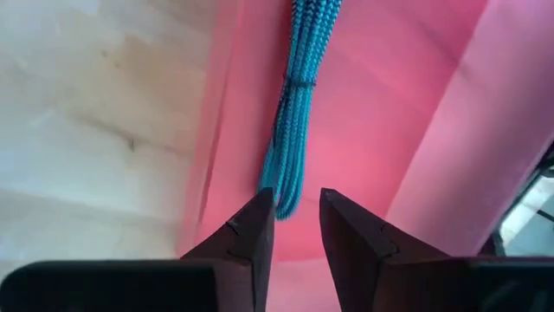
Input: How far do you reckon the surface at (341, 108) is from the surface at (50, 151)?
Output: About 15.8 cm.
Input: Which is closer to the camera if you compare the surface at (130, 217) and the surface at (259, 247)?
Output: The surface at (259, 247).
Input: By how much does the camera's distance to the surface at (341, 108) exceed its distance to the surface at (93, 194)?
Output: About 3.1 cm.
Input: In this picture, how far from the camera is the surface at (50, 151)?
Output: About 13.2 cm.
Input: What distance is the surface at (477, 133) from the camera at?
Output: About 23.9 cm.
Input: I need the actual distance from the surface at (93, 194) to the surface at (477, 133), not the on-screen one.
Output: About 28.7 cm.
